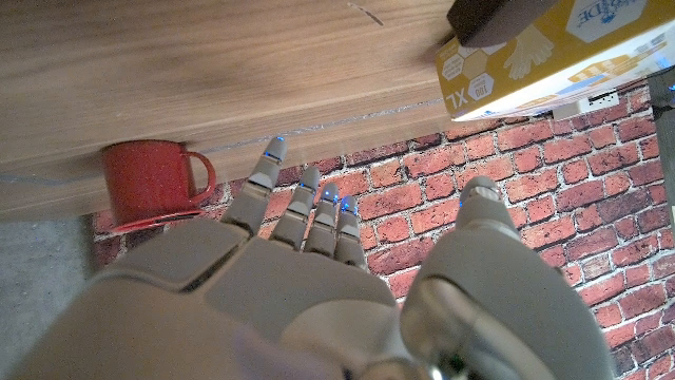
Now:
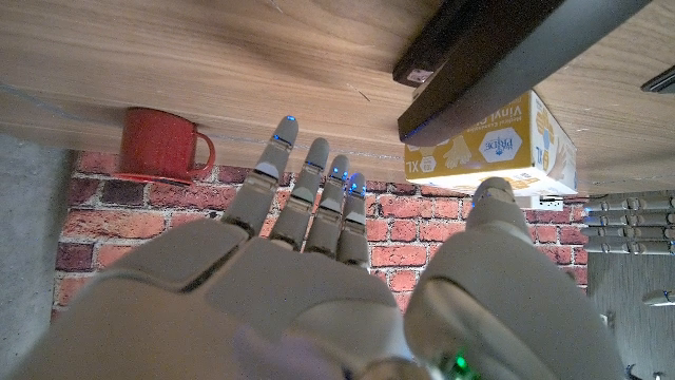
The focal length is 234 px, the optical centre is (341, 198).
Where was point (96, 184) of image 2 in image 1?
[118, 240]
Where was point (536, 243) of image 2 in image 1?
[591, 152]
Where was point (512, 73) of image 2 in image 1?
out of view
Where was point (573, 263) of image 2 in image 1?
[641, 159]
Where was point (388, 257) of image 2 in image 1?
[430, 219]
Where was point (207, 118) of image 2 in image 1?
[191, 131]
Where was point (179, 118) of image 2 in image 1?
[161, 142]
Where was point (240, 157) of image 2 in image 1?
[246, 166]
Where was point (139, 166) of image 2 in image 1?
[135, 211]
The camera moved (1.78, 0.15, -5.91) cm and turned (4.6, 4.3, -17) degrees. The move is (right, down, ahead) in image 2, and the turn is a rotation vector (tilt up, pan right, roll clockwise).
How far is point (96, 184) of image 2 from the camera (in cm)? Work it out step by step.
In image 1: (118, 240)
Lens distortion: small
Without the rotation = (118, 240) rotated by (-4.6, -4.3, 17) degrees = (75, 187)
Shift in x = 75 - 96 = -21 px
Pixels from centre = 75 - 341 = -266 px
Depth = (focal length · move right - pixels from centre · move ahead) / shift = (234 · 1.78 - (-266) · (-5.91)) / (-21) = (416.52 - 1572.06) / (-21) = -1155.54 / (-21) = 55.0 cm
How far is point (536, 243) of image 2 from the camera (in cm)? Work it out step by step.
In image 1: (591, 152)
Lens distortion: small
Without the rotation = (591, 152) rotated by (-4.6, -4.3, 17) degrees = (556, 240)
Shift in x = 556 - 536 = 20 px
Pixels from centre = 556 - 341 = 215 px
Depth = (focal length · move right - pixels from centre · move ahead) / shift = (234 · 1.78 - 215 · (-5.91)) / 20 = (416.52 - (-1270.65)) / 20 = 1687.17 / 20 = 84.4 cm
